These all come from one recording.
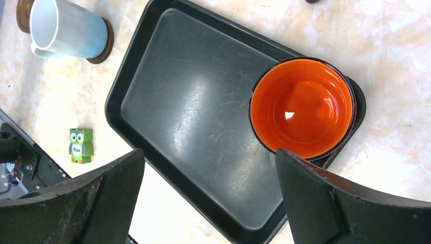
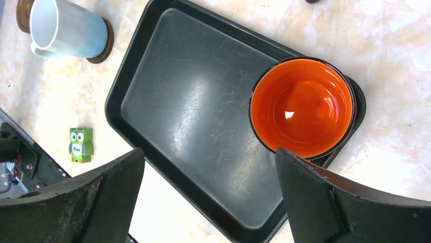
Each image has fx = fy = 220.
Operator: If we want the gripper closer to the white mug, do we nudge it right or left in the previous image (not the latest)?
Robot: Left
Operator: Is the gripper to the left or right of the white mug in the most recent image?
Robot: Right
